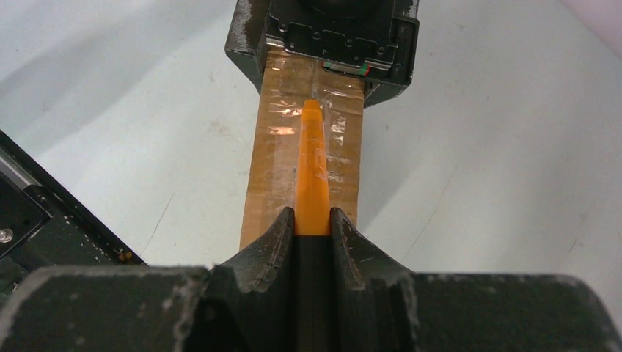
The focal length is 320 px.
less depth (pixel (453, 79) vs pixel (302, 271)): pixel (302, 271)
depth of pixel (31, 100): 14 inches
pixel (455, 20) observed depth: 19 inches
pixel (458, 256) depth (from camera): 16 inches
pixel (571, 237) to pixel (273, 180) depth separation: 9 inches
Euclidean pixel (302, 271)–pixel (571, 237): 20 inches
distance from pixel (273, 180) to pixel (31, 100): 13 inches
